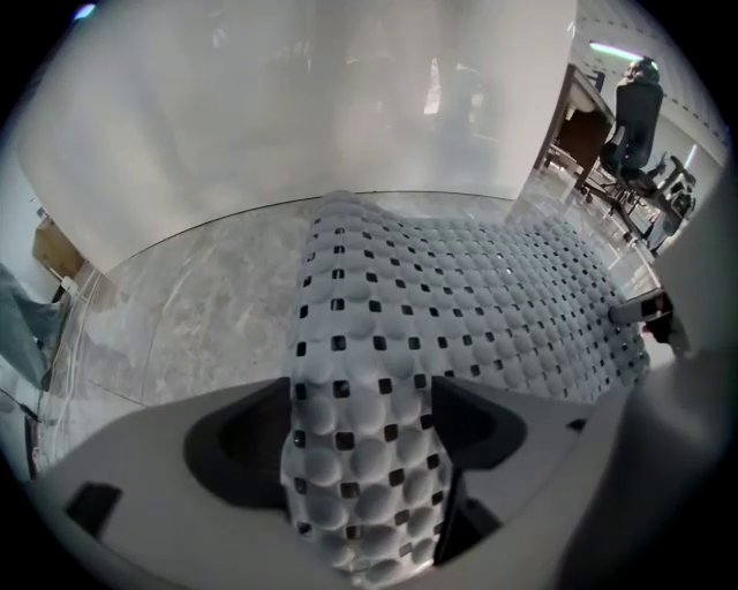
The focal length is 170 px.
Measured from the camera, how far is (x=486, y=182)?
289mm

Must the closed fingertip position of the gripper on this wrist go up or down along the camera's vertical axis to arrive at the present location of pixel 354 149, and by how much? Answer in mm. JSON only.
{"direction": "up", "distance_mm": 287}

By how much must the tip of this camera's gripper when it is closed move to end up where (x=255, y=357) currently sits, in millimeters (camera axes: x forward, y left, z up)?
(27, 110, -5)

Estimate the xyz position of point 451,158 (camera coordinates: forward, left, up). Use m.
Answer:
(0.251, -0.154, 0.250)

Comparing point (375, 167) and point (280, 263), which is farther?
point (375, 167)

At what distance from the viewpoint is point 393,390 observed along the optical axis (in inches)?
3.40

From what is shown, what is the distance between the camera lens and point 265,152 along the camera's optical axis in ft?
0.676

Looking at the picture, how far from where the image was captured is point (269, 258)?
20.3 centimetres

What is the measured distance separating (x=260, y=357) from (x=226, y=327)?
0.057 m

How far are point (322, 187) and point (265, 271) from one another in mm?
185

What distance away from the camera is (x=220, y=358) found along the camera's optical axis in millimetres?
134

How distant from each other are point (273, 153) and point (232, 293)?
22.6 centimetres

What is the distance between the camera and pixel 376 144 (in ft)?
0.747

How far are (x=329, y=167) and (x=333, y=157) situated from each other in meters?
0.019

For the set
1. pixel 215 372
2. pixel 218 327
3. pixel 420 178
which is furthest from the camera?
pixel 420 178

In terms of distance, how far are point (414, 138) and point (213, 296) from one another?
37.5 centimetres

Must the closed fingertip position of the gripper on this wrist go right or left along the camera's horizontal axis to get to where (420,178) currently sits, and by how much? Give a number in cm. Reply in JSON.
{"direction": "right", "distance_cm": 9.0}

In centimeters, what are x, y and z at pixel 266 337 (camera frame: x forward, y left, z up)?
(14.9, 9.5, -4.0)

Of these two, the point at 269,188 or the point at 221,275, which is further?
the point at 269,188

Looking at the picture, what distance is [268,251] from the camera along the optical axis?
0.687 feet

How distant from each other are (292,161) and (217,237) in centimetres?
18.0

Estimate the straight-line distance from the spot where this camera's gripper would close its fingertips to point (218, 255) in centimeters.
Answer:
27.7

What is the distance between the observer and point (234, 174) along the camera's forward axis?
21.8 cm

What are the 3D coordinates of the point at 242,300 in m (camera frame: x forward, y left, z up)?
(0.170, 0.139, -0.006)

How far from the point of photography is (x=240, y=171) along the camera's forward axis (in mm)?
216

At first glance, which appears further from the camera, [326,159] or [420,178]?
[420,178]

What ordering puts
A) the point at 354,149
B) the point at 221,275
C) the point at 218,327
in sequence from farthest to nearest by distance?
1. the point at 354,149
2. the point at 221,275
3. the point at 218,327
